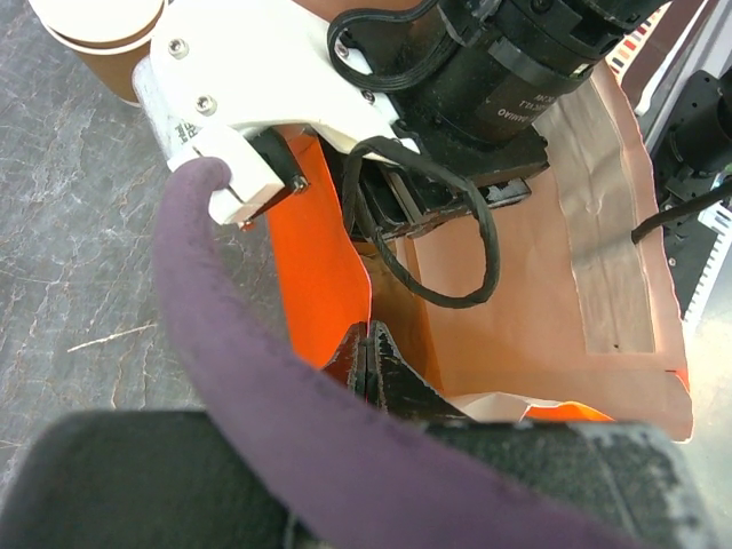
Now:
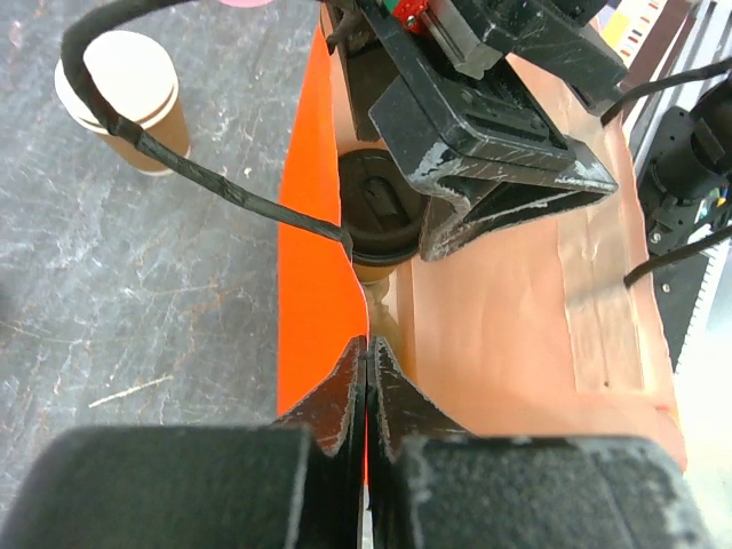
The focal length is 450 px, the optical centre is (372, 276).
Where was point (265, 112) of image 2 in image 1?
hidden
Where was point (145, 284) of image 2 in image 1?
[129, 225]
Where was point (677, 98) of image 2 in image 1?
[704, 62]
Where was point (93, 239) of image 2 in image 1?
[71, 173]
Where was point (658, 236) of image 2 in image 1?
[669, 206]
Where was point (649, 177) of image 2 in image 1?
[666, 146]
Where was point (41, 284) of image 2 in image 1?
[14, 218]
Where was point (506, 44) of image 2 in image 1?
moved
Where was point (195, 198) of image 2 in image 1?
hidden
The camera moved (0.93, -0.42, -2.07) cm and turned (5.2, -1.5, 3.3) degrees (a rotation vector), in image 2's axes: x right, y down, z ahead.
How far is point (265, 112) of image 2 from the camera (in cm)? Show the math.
Same point in image 1: hidden, so can't triangulate
Depth: about 47.8 cm
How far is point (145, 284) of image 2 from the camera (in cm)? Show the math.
Same point in image 1: (129, 225)
Lens distortion: small
Corrected for the turn = (129, 225) rotated by (-5.2, 1.5, -3.3) degrees = (144, 280)
Disparity in y = 280 - 284 = -4 px, too small to triangulate
Depth: about 41.1 cm
